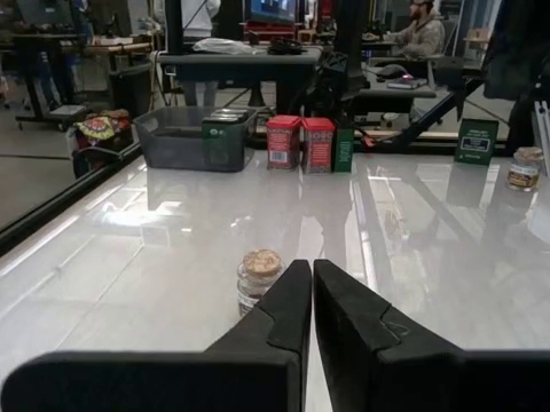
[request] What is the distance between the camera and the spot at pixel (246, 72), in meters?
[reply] 1.116 m from the camera.
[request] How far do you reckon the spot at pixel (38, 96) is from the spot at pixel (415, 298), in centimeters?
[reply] ~452.4 cm
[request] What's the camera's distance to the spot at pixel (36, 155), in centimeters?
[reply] I'd say 326.3 cm.
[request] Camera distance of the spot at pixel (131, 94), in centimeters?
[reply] Maybe 348.4 cm.
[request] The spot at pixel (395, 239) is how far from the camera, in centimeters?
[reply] 43.7 cm or so.
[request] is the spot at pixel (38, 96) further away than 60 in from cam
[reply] Yes.
